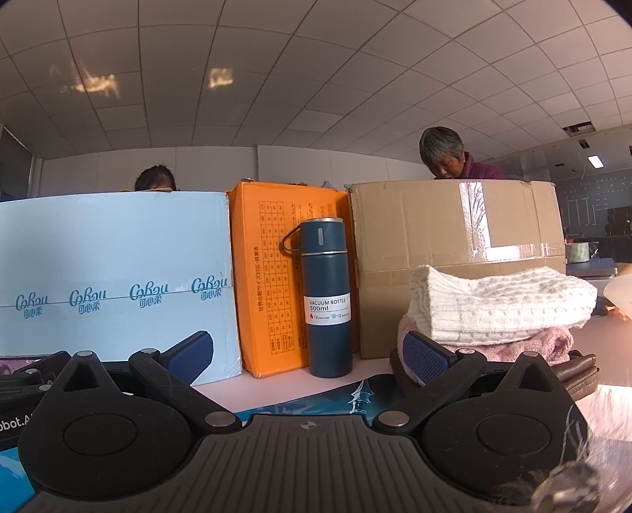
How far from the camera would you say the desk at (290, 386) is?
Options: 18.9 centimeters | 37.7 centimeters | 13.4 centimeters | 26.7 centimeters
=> 37.7 centimeters
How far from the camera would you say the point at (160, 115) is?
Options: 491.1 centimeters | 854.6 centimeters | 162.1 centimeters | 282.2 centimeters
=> 282.2 centimeters
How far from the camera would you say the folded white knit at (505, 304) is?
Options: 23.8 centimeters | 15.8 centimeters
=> 23.8 centimeters
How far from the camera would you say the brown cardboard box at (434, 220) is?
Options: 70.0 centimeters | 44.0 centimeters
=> 44.0 centimeters
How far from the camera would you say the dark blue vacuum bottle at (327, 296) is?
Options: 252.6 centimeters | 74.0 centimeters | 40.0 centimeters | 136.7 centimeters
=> 40.0 centimeters
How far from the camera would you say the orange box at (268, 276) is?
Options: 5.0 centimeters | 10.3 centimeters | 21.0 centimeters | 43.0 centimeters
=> 43.0 centimeters
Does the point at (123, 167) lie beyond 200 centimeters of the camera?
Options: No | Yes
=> Yes
